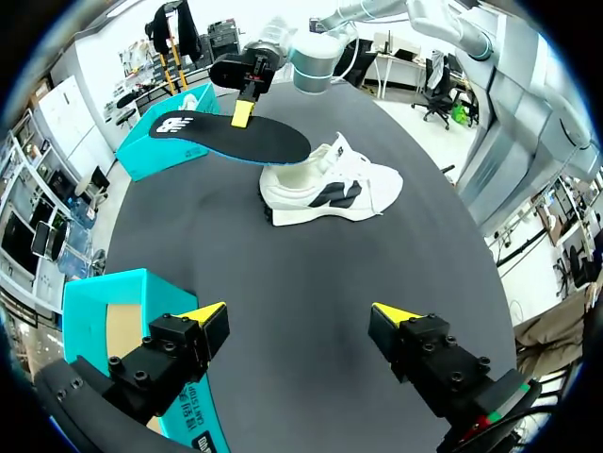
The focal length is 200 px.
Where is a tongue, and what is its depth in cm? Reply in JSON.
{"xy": [340, 146], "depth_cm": 28.2}
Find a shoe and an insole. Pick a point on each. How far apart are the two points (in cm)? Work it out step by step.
Shoe: at (335, 181), depth: about 31.5 cm
Insole: at (270, 142), depth: about 25.8 cm
Gap across the image: about 10.9 cm
Depth gap = 31.5 - 25.8 = 5.7 cm
Total distance = sqrt(gap across the image^2 + depth gap^2) = sqrt(10.9^2 + 5.7^2) = 12.3 cm
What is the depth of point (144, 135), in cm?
53.1
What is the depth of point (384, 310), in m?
0.09
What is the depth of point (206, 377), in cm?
23.2
